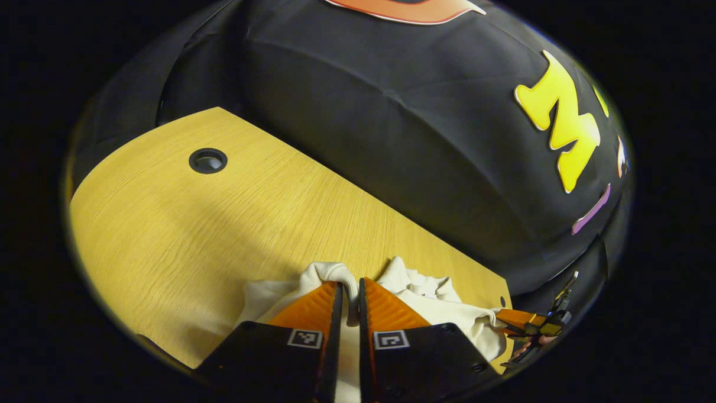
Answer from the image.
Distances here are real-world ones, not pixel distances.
A straight line from pixel (500, 205) to pixel (428, 184) would be 175 mm long.
Depth comparison of pixel (326, 328) and pixel (328, 97): the farther is pixel (328, 97).
The range from the camera to pixel (500, 205) is 322 mm.
Checking pixel (478, 126) against pixel (428, 184), the one with less depth is pixel (478, 126).
Measured from the camera, pixel (414, 106) is 288 mm away.
The distance between the lens and pixel (371, 298) is 102 mm.
Between pixel (478, 126) and pixel (326, 328), the distance is 388 mm.
